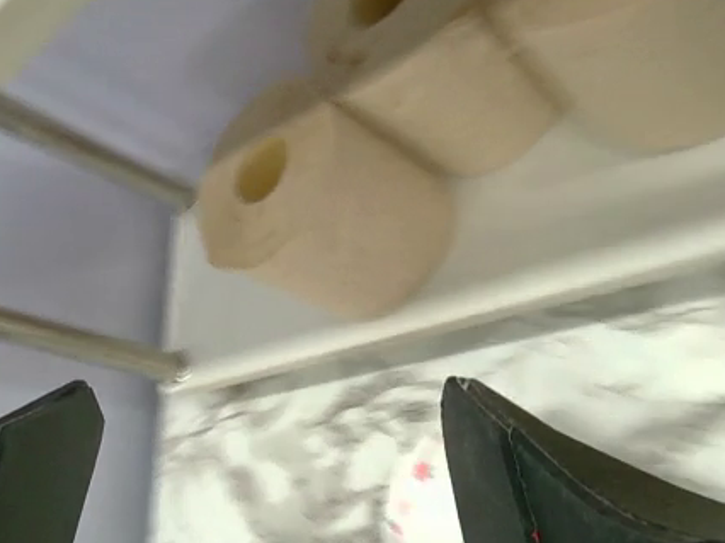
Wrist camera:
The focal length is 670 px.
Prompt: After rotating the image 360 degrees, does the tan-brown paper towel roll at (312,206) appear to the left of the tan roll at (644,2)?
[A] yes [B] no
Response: A

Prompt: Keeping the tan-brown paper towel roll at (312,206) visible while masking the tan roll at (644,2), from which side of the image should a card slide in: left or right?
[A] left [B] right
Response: B

